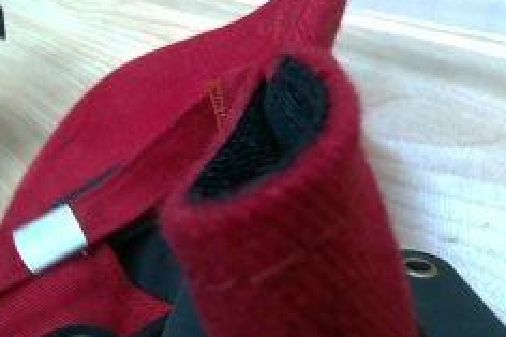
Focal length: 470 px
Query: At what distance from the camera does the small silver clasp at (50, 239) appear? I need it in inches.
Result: 8.1 inches
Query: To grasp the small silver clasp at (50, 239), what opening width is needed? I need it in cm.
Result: 2.7 centimeters
